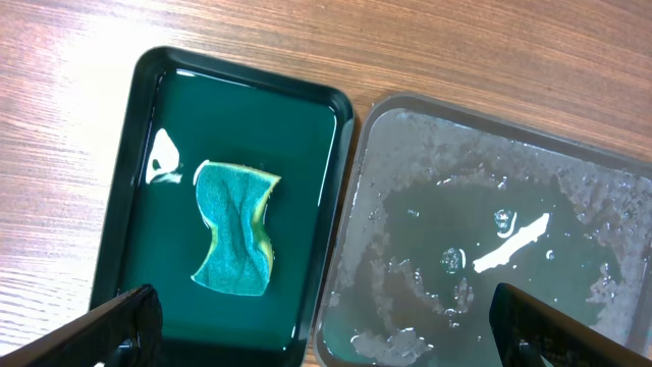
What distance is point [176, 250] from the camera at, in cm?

Approx. 31.3 cm

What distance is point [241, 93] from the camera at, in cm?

Approx. 31.4 cm

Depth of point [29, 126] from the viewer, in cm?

Approx. 28.9 cm

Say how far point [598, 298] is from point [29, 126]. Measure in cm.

Approx. 62.9 cm

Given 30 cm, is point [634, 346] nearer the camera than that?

No

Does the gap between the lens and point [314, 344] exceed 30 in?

No

